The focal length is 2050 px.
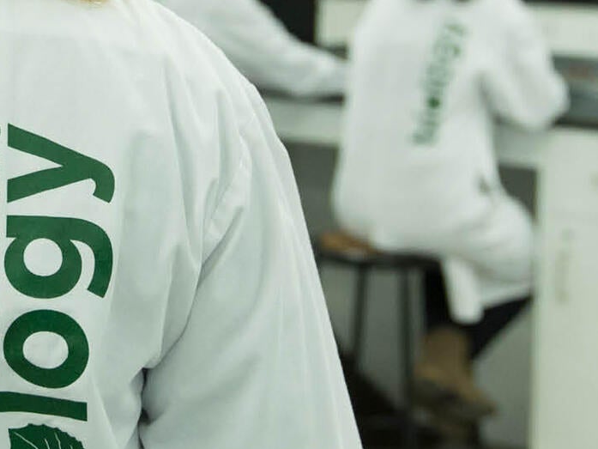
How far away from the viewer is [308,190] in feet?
15.5

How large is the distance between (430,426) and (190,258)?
11.3 ft

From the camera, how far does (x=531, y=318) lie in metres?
4.60

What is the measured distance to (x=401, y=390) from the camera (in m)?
4.45

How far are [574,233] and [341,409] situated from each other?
280 centimetres

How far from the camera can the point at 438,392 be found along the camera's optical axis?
420 cm

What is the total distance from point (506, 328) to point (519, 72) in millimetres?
645

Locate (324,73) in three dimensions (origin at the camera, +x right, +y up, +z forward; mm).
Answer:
(51, 317, 4347)

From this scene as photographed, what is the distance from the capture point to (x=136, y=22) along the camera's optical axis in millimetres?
1102

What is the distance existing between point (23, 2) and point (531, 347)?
11.6ft

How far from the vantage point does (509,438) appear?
15.1ft

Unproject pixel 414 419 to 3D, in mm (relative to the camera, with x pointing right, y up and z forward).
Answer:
(233, -399, 4259)

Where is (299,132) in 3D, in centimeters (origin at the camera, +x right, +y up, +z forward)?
(0, 20, 445)

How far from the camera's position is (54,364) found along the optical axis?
1.07 meters

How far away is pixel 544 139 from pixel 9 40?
2.99 metres

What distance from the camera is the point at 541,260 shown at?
401 cm

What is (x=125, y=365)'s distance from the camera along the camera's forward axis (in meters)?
1.10

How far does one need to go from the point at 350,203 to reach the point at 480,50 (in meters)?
0.42
